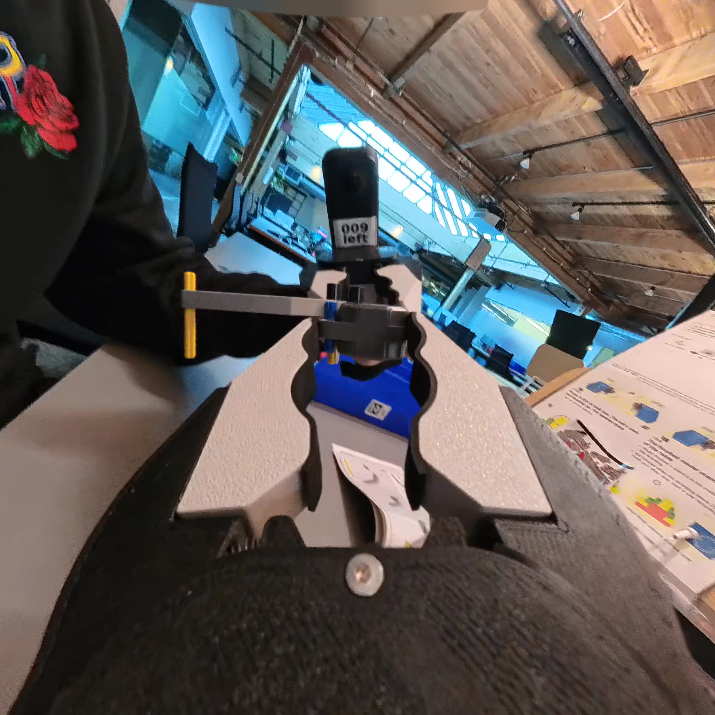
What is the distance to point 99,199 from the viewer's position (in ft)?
1.005

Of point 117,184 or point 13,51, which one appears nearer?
point 13,51

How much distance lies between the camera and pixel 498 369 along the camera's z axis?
454.4 centimetres

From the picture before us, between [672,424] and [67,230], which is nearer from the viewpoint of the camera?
[67,230]

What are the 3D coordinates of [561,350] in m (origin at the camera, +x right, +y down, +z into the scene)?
(1.247, -0.052, 1.961)

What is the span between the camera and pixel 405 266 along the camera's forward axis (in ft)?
0.842

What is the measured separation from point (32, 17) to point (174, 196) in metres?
4.795

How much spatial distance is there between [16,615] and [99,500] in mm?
71

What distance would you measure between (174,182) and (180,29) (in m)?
1.729

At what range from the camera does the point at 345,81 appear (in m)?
4.250

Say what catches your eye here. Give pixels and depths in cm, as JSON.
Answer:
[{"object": "printed instruction sheet", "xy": [647, 421], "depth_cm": 44.3}, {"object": "axle", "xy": [190, 314], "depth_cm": 15.6}, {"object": "beam", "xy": [248, 302], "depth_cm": 14.7}]

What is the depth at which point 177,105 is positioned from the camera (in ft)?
14.603

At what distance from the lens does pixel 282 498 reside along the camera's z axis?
0.069 meters

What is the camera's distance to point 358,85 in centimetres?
425.8

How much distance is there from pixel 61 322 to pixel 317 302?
41.7 centimetres

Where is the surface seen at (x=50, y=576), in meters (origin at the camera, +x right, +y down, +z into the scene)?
(-0.164, 0.116, 0.182)

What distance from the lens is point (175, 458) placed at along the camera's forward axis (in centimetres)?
7.3

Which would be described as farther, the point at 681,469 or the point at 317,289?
the point at 681,469
